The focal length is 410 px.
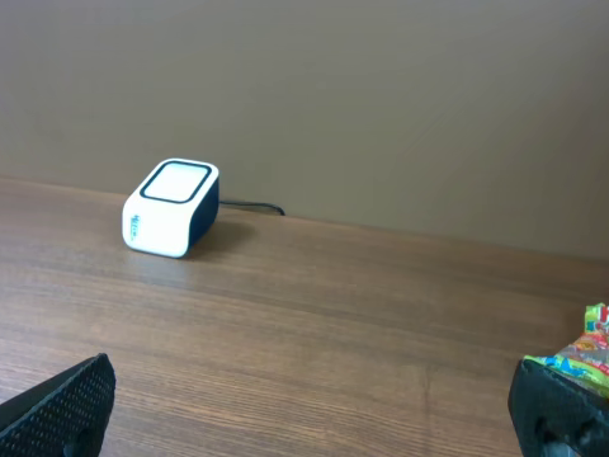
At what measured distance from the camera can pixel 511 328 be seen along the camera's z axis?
422mm

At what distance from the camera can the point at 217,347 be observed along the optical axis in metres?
0.368

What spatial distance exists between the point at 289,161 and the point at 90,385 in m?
0.535

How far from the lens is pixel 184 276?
18.40 inches

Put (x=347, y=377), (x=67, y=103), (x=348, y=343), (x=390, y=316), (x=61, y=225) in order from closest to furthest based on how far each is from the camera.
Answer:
(x=347, y=377), (x=348, y=343), (x=390, y=316), (x=61, y=225), (x=67, y=103)

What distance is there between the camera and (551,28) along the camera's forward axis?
0.481 metres

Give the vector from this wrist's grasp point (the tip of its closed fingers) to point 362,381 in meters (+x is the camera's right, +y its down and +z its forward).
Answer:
(0.047, 0.093, 0.247)

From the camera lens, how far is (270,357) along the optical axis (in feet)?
1.185

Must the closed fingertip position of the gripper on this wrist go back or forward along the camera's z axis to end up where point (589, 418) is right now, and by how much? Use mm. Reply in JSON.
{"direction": "back", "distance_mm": 27}

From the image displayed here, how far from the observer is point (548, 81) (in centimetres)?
50.4

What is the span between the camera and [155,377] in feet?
1.090

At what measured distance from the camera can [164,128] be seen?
24.21 inches

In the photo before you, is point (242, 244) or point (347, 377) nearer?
point (347, 377)

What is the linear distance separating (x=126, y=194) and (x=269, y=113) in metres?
0.274

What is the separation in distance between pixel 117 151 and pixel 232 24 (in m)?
0.268

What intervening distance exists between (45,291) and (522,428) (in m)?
0.458

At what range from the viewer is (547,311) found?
45.5 centimetres

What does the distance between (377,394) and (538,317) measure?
0.228 m

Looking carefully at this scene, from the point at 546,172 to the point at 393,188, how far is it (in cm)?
20.5

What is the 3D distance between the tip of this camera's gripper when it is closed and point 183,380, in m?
0.270

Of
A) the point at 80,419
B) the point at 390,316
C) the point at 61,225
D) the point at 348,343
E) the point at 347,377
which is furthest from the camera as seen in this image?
the point at 61,225

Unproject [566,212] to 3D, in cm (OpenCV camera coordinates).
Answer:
(36.9, -2.2, 56.9)

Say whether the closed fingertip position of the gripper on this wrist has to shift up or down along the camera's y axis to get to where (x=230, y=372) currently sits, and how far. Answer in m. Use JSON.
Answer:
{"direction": "down", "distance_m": 0.085}

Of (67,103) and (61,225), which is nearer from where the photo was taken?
(61,225)

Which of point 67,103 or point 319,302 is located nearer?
point 319,302

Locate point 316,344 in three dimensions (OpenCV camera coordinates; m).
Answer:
(0.011, 0.107, 0.381)

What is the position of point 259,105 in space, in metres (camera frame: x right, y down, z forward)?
(-0.063, -0.171, 0.576)
